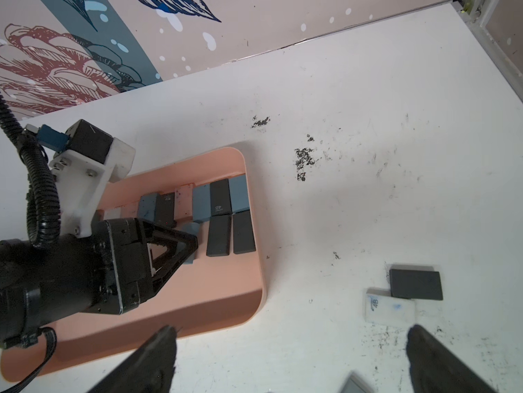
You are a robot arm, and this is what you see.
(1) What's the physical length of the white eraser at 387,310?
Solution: About 0.047 metres
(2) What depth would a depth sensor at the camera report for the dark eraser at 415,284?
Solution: About 0.226 metres
